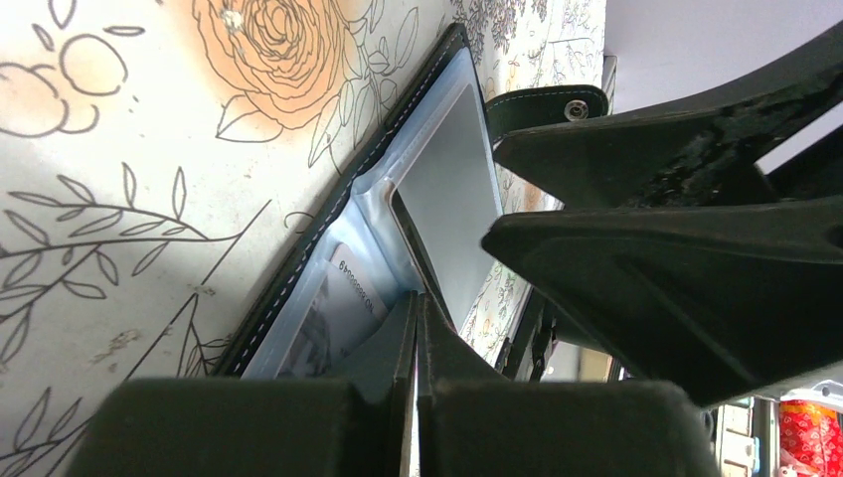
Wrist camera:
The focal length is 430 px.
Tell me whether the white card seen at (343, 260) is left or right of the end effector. left
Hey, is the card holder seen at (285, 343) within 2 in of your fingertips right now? no
